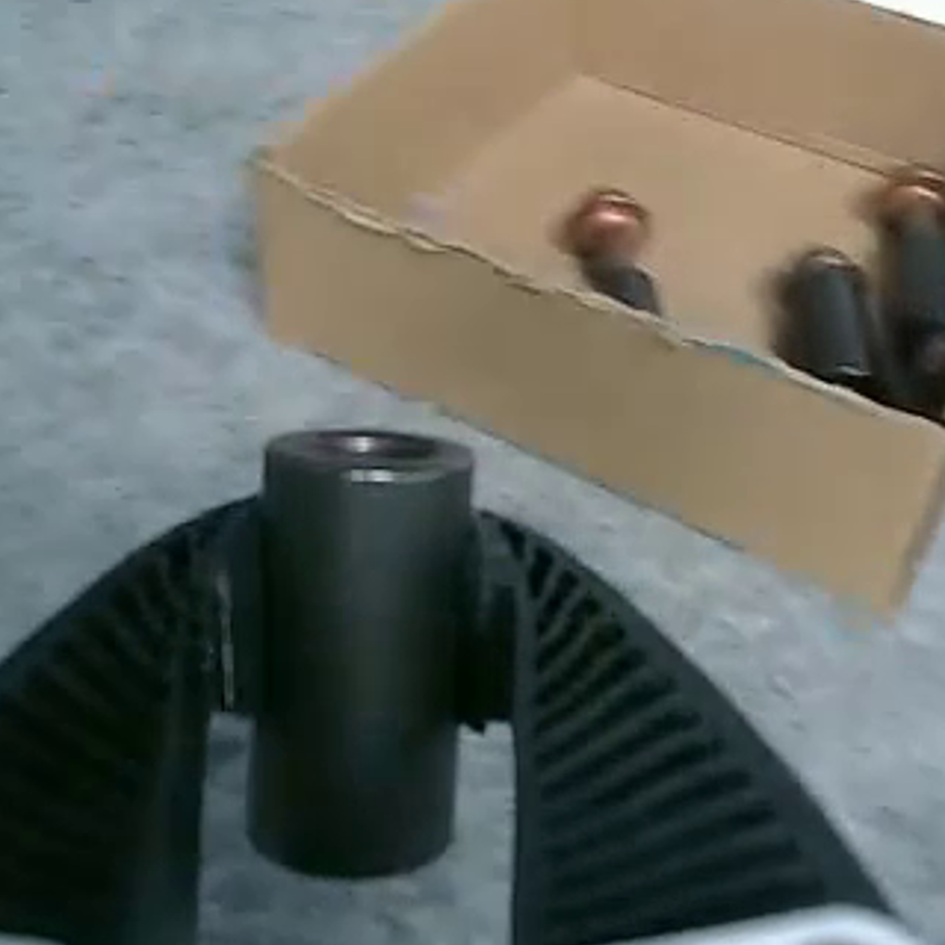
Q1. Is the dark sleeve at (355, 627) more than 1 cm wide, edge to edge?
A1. Yes.

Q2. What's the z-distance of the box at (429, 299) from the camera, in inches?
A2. 10.8 in.

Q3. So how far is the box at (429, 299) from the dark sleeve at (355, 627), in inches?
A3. 6.4 in.

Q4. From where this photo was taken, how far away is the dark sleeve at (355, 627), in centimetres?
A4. 11.5 cm.

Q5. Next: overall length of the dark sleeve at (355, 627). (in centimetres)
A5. 3.9 cm.

